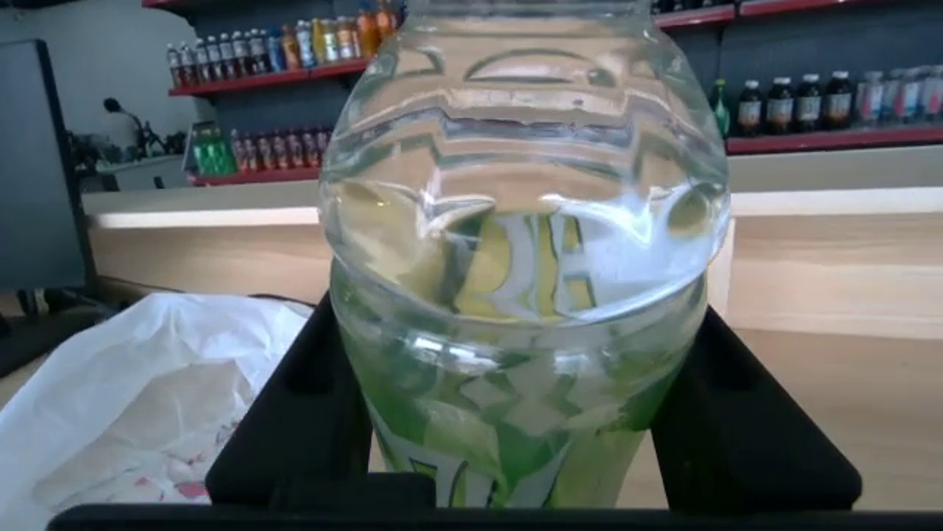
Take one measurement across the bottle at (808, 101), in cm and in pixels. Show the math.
True size: about 17.5 cm
Opposite edges: (806, 132), (810, 75)
Size in pixels = sqrt((810 - 806)^2 + (132 - 75)^2) = 57 px
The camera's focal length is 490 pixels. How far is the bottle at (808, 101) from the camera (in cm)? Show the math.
Depth = focal length * true size / size in pixels = 490 * 17.5 / 57 = 150.4 cm
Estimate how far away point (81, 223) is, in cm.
58.6
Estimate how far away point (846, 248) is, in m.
0.435
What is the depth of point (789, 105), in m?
1.494
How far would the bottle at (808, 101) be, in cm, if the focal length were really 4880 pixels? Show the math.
Depth = focal length * true size / size in pixels = 4880 * 17.5 / 57 = 1498.2 cm
